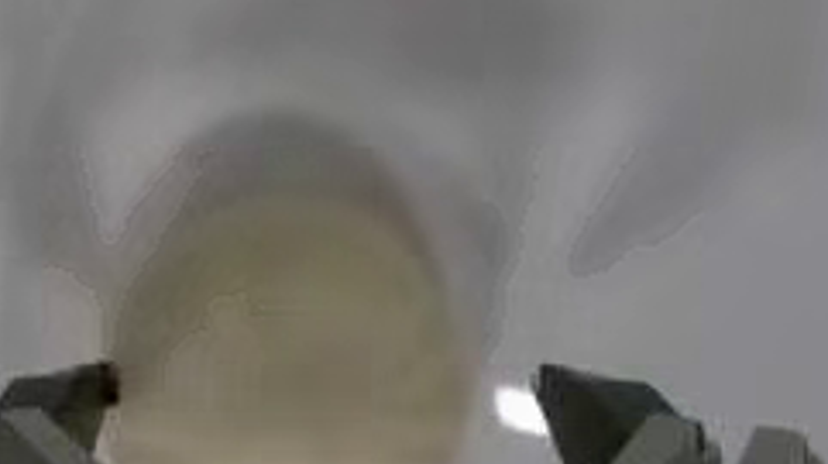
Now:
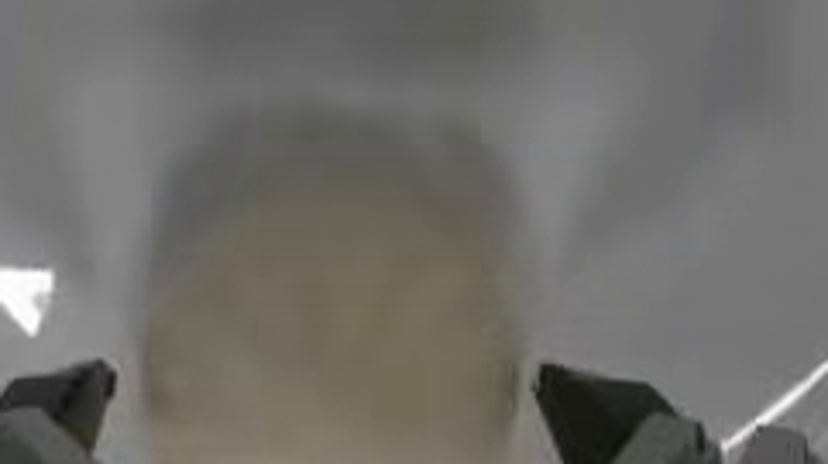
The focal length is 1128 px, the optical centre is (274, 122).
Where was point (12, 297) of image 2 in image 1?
out of view
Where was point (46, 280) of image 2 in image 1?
out of view
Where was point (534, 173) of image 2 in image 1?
out of view
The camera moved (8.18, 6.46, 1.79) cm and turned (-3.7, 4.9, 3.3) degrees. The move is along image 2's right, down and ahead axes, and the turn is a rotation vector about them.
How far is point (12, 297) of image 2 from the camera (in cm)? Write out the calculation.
In image 1: out of view, so can't triangulate
Estimated depth ≈ 25.6 cm
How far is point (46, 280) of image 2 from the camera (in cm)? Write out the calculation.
In image 1: out of view, so can't triangulate
Estimated depth ≈ 25.6 cm
